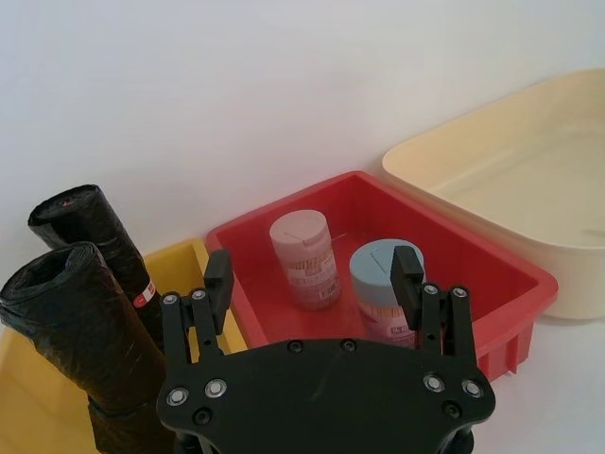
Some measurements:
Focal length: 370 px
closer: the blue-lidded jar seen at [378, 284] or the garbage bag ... the garbage bag
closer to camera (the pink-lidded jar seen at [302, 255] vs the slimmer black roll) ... the slimmer black roll
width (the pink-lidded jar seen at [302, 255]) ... 4.7 centimetres
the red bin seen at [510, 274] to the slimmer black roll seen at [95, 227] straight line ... 28.9 centimetres
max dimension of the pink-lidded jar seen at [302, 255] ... 9.1 centimetres
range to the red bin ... 25.3 centimetres
